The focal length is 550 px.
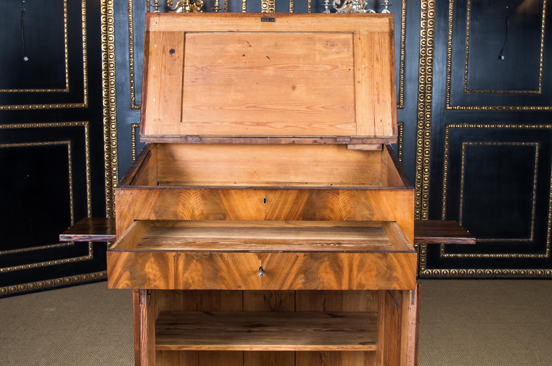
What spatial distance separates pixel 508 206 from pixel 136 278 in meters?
2.94

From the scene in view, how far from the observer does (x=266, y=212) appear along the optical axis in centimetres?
193

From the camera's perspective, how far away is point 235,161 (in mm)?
2520

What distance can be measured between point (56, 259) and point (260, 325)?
1928 millimetres

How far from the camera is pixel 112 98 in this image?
3678mm

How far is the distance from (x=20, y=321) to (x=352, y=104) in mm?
2226

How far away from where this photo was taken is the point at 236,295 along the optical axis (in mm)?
2402

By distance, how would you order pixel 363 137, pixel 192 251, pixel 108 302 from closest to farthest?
pixel 192 251
pixel 363 137
pixel 108 302

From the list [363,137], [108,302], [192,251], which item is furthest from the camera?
[108,302]

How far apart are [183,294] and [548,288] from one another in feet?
8.59

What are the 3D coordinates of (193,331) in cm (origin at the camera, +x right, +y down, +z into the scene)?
(-33, 60, 221)

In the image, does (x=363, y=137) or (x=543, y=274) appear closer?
(x=363, y=137)

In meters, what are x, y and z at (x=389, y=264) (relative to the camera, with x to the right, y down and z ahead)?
(0.35, 0.25, 1.67)

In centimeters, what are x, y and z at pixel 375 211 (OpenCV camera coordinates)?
(35, 10, 191)

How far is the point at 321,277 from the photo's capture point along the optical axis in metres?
1.68

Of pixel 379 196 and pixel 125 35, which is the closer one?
pixel 379 196

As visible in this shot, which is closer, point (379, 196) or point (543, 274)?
point (379, 196)

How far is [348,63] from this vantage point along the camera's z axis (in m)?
2.47

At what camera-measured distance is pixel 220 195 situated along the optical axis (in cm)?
192

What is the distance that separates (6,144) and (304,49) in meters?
2.01

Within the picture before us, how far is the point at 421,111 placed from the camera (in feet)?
12.2

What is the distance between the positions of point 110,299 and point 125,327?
17.5 inches

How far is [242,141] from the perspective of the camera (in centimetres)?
235
